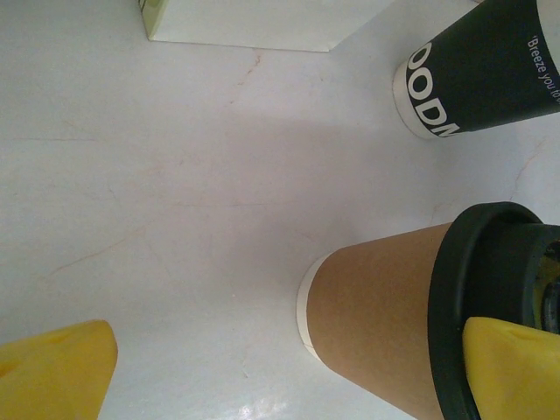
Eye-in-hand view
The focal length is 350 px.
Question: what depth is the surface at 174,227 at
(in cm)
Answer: About 14.6 centimetres

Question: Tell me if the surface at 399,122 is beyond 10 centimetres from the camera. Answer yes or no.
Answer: Yes

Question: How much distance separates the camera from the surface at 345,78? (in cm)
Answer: About 21.6 centimetres

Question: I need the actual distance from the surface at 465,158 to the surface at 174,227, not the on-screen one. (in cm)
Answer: About 24.3 centimetres

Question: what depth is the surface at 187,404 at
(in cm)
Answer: About 13.9 centimetres

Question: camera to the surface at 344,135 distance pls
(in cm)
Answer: About 20.9 centimetres

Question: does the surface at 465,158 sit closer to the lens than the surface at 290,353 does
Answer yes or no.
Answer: No

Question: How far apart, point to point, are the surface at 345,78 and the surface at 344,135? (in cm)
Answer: About 3.8 centimetres

